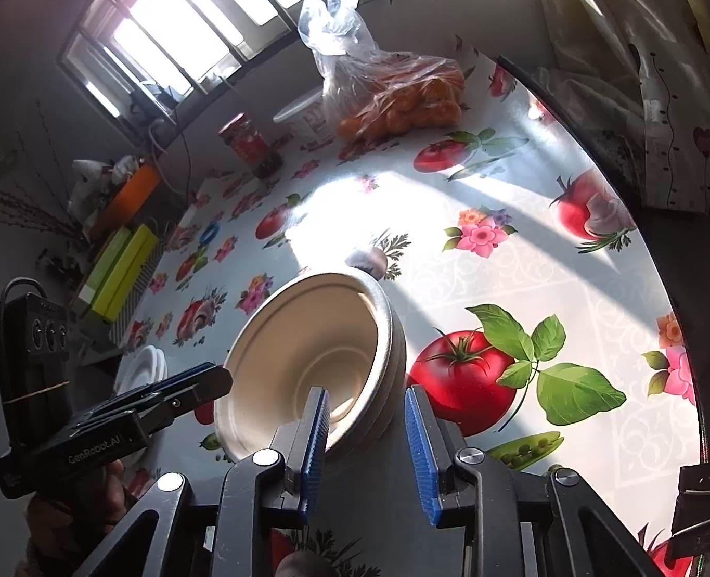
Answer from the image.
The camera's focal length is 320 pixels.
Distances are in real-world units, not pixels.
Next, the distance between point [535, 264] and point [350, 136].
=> 35.5 cm
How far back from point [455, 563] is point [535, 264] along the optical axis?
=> 8.1 cm
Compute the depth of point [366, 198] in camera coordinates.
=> 34.8 cm
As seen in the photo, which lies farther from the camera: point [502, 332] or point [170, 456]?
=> point [170, 456]
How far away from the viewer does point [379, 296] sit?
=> 16.0 cm
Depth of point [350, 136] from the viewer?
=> 44.5 cm
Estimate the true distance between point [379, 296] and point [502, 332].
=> 8.3 cm
